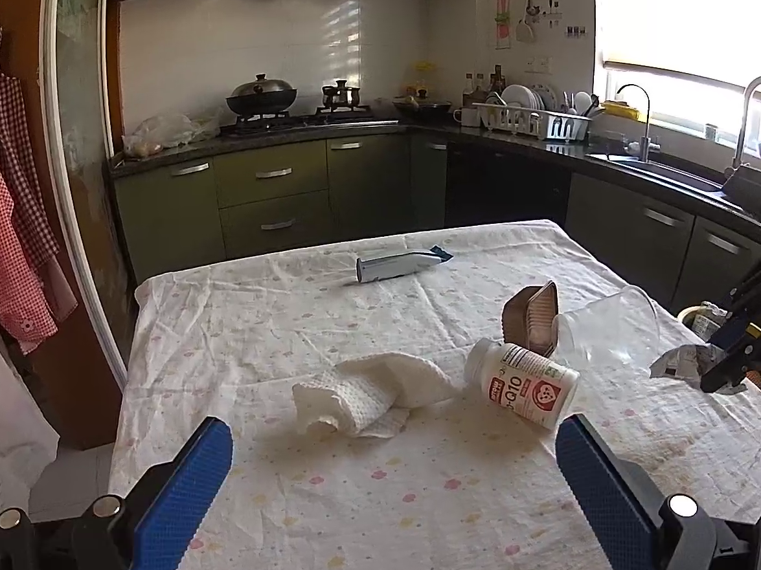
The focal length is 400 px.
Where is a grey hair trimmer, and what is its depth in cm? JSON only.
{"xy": [400, 265], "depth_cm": 47.9}
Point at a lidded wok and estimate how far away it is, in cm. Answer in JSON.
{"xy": [262, 97], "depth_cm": 141.8}
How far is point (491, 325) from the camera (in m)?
0.394
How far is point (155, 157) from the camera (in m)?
1.196
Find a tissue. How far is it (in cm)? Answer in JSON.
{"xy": [355, 398], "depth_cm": 26.2}
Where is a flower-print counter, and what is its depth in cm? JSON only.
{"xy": [394, 534], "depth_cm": 20.6}
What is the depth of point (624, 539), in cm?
6.5
